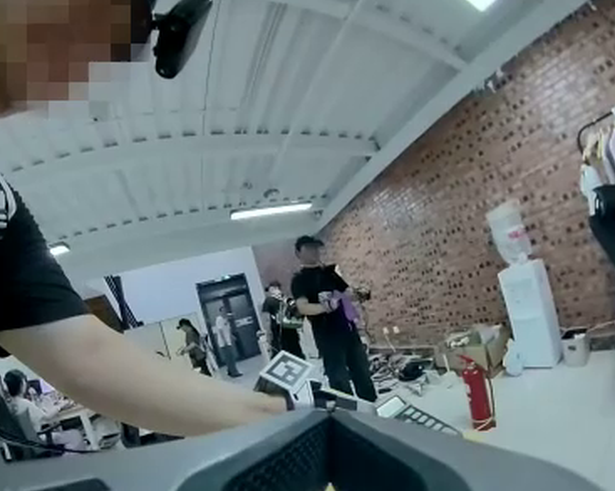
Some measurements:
Query: Checking: how far is the spot at pixel 146,263 from my camera right now?
Result: About 3.77 m.
Query: Depth to the spot at pixel 490,411, please.
Result: About 1.04 m.
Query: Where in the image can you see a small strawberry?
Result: No small strawberry in view, so I can't say.
Query: Please determine whether the spot at pixel 387,260 is closer to the camera than the red fire extinguisher. True or false?
Result: False.
